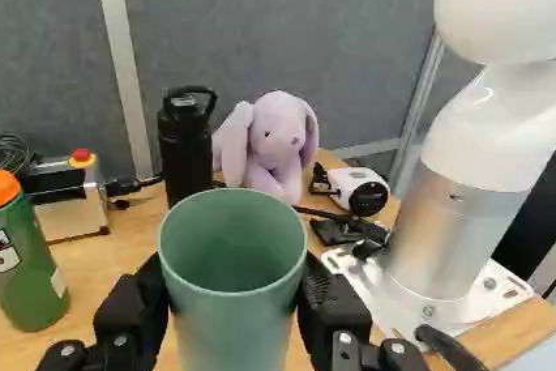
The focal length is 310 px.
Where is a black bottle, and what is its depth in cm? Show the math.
Position in the image: (185, 149)
Edge pixels: (158, 145), (210, 147)
Apparent size = sqrt((210 - 158)^2 + (147 - 145)^2) = 52 px
Actual size ≈ 6.8 cm
Distance from the camera = focal length * actual size / apparent size = 310 * 6.8 / 52 = 40.5 cm
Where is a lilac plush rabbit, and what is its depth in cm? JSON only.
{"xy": [274, 146], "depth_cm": 55.9}
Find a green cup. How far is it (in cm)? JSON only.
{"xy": [236, 336], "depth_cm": 14.2}
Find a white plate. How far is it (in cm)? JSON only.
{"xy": [497, 291], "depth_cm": 44.0}
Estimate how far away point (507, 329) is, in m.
0.40
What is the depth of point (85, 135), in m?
0.66
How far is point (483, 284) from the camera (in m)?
0.45
